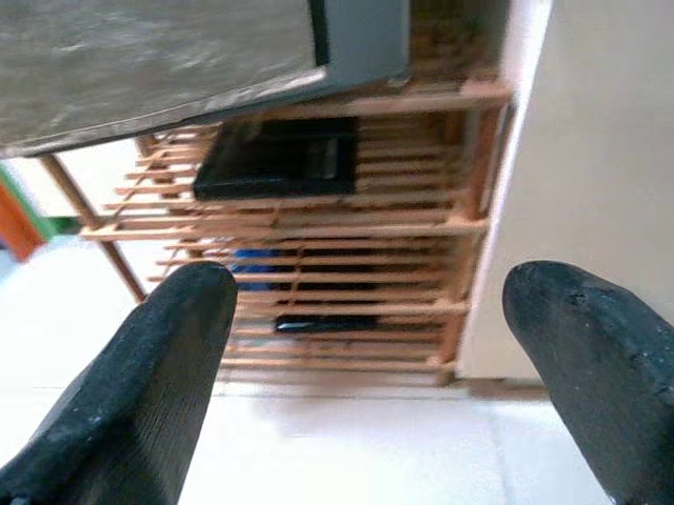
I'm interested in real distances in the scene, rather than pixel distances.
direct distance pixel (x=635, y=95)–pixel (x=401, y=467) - 0.659 m
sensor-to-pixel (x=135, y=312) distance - 0.073 m
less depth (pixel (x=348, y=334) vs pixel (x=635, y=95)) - Pixel (x=635, y=95)
